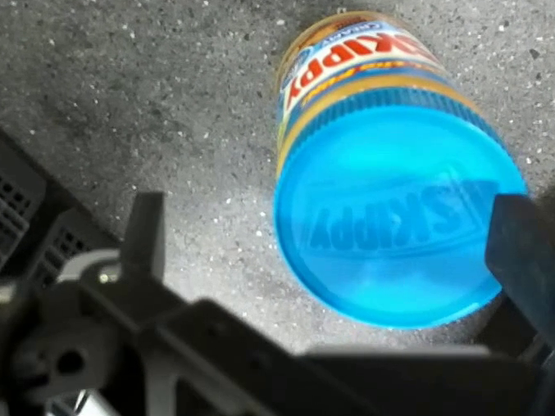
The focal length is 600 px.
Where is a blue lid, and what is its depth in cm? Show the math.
Pixel: (398, 169)
Edges: (366, 322), (426, 95)
Size in the image = sqrt((426 - 366)^2 + (322 - 95)^2) = 235 px
Actual size ≈ 6.8 cm
Distance = focal length * actual size / size in the image = 600 * 6.8 / 235 = 17.4 cm
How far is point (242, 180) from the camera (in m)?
0.322
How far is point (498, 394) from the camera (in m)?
0.088
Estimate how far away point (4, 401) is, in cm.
8.5
